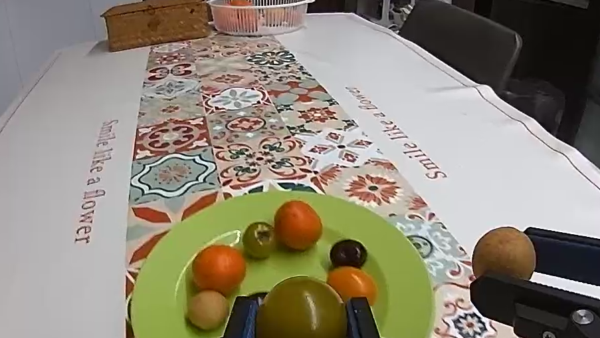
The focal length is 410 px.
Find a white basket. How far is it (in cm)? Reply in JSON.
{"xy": [273, 12], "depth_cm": 87.6}
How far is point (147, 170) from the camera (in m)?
0.445
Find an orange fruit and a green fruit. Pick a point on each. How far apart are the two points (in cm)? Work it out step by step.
Orange fruit: at (218, 267), depth ≈ 27.8 cm
Green fruit: at (299, 315), depth ≈ 10.6 cm
Gap across the image ≈ 5.9 cm
Depth gap = 27.8 − 10.6 = 17.2 cm
Total distance = √(gap across the image² + depth gap²) = √(5.9² + 17.2²) = 18.2 cm
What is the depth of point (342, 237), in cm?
34.0
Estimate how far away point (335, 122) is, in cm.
53.7
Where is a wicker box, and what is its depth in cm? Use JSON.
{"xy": [177, 18], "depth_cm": 87.3}
